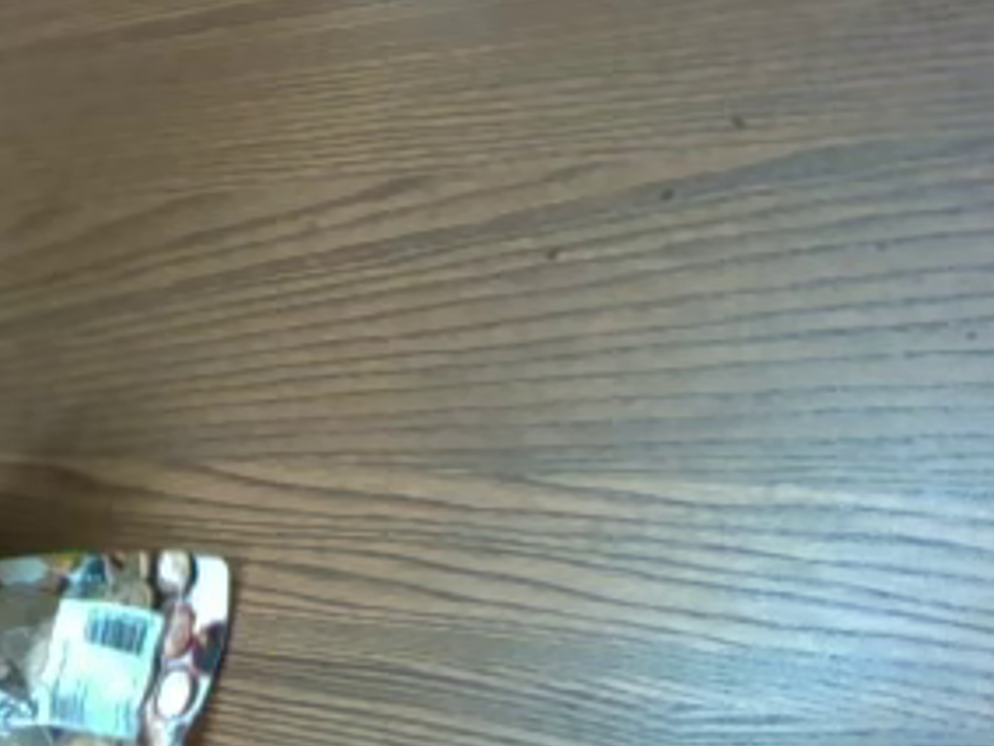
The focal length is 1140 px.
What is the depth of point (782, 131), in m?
0.397
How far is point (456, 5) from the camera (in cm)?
46.7
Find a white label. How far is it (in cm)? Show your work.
Pixel: (96, 677)
Edge pixels: (85, 730), (111, 603)
Apparent size = sqrt((111 - 85)^2 + (730 - 603)^2) = 130 px
True size ≈ 5.0 cm
Distance from the camera = focal length * true size / apparent size = 1140 * 5.0 / 130 = 43.8 cm
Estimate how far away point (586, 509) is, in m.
0.393
